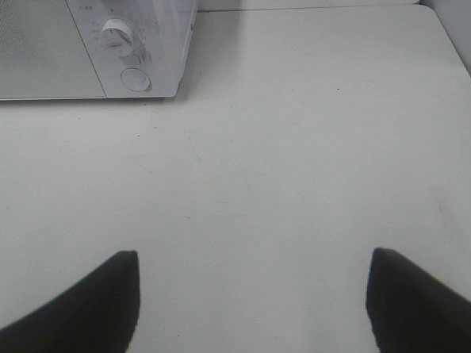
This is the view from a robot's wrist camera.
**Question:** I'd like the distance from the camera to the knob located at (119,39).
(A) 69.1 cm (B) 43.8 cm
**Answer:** B

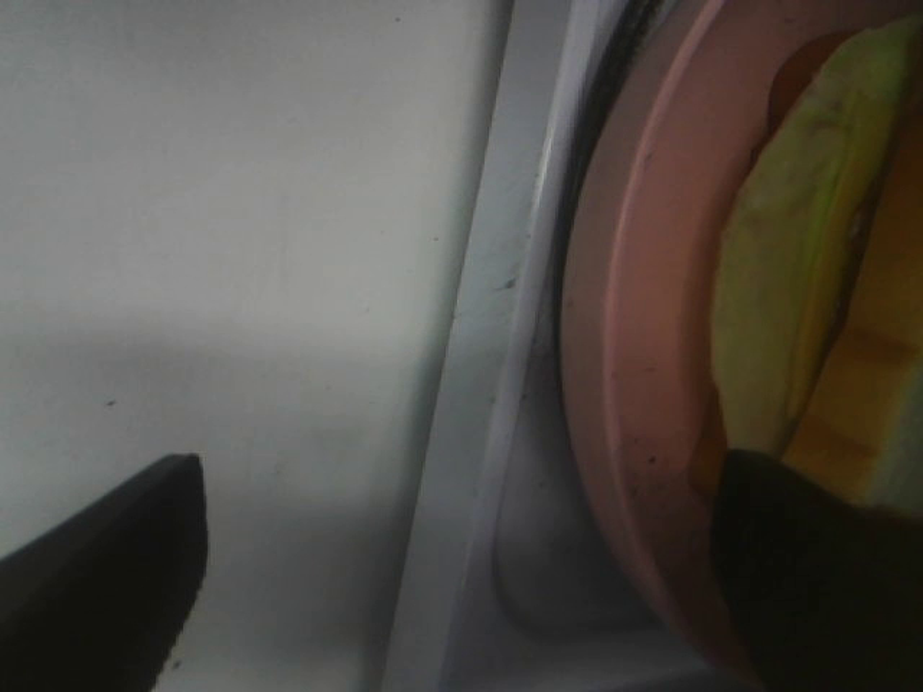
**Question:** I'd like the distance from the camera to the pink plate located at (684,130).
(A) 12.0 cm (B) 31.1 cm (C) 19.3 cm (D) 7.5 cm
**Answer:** C

